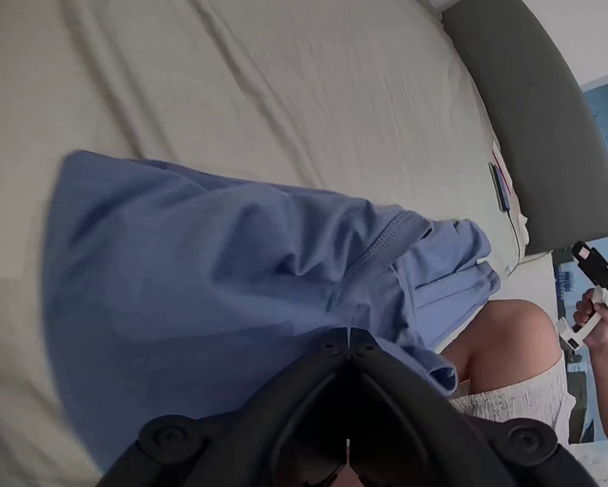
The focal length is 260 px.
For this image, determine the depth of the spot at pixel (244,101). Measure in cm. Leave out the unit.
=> 16.5
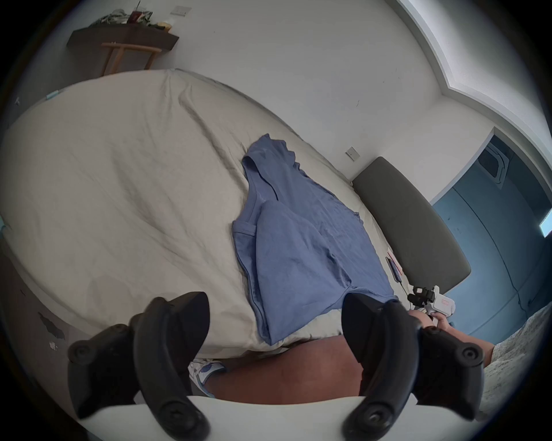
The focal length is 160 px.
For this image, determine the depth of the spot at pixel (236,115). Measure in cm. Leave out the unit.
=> 59.1
